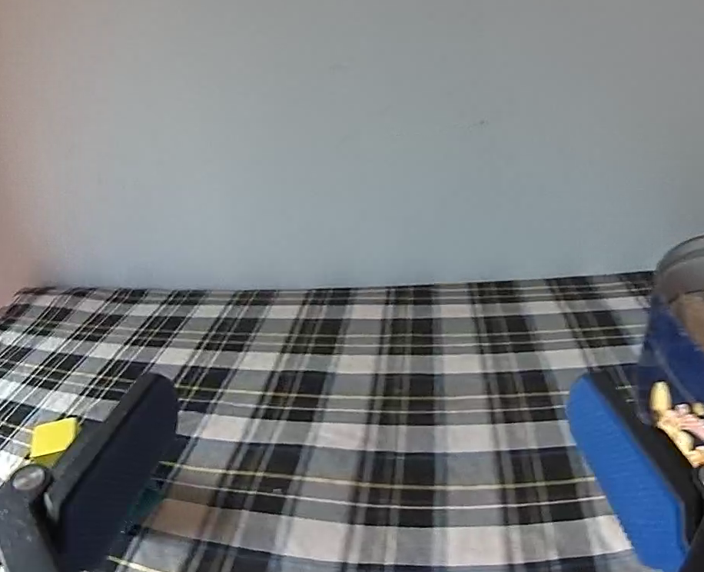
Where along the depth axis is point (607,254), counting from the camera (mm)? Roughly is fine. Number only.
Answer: 379
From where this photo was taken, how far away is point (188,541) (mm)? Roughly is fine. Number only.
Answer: 187
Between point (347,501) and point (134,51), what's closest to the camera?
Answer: point (347,501)
